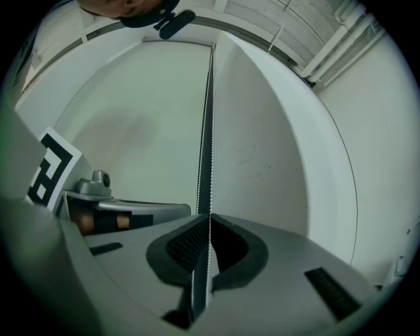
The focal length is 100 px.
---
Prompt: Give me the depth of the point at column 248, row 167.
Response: About 120 mm from the camera.

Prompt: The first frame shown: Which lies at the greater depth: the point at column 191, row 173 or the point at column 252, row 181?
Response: Probably the point at column 191, row 173.

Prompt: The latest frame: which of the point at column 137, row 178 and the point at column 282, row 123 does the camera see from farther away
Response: The farther one is the point at column 137, row 178.

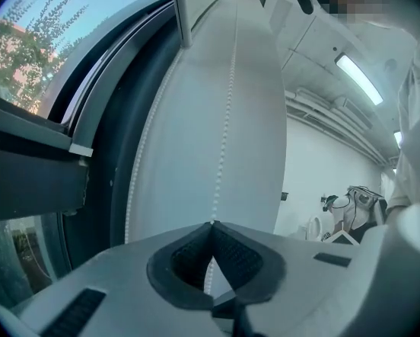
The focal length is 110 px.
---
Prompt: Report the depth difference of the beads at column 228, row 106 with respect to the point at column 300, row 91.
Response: That's about -1120 mm.

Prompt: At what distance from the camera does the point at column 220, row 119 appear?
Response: Its depth is about 163 mm.

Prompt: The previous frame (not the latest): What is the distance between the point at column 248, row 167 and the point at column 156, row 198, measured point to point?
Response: Best guess: 206 mm.

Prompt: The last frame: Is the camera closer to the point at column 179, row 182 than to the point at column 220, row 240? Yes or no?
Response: No

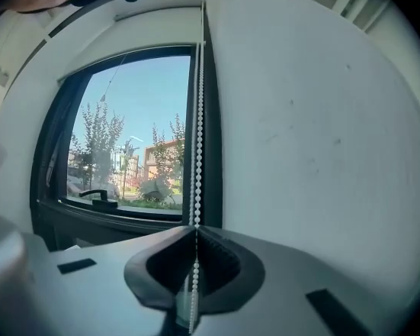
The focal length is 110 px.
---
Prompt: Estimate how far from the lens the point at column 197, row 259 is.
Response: 94 mm from the camera.

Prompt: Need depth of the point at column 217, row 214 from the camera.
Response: Its depth is about 206 mm.

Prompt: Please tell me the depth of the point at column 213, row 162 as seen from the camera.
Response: Roughly 221 mm.

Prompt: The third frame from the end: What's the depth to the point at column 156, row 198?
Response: 207 mm from the camera.

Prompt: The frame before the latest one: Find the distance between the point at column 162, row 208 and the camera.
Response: 153 mm.

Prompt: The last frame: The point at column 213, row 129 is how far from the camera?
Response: The point at column 213, row 129 sits about 232 mm away.

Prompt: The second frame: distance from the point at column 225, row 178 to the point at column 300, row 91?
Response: Looks like 2120 mm.

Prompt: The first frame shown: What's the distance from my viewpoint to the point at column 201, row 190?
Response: 244 mm.

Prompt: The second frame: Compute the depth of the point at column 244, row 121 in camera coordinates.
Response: The point at column 244, row 121 sits about 164 mm away.

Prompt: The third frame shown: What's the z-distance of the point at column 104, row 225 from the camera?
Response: I'd say 219 mm.

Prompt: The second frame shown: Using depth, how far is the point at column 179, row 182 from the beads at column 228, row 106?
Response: The distance is about 138 mm.

